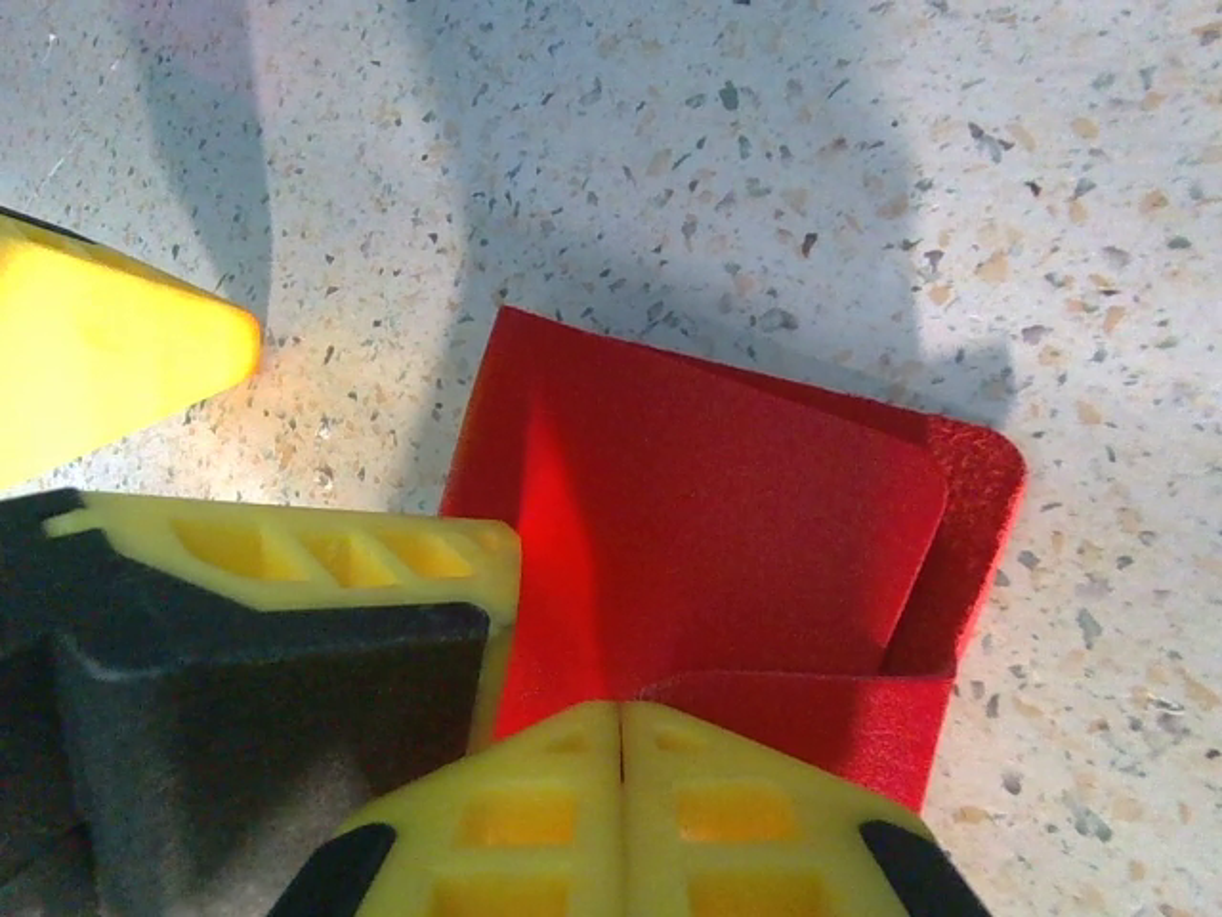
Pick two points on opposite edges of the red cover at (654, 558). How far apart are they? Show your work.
Physical size ≈ 8.1 cm
Opposite edges: (444, 505), (967, 638)
Size in the image = √((967 − 444)² + (638 − 505)²) = 540 px
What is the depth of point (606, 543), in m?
0.108
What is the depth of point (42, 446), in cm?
15.0
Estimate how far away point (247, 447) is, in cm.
17.2
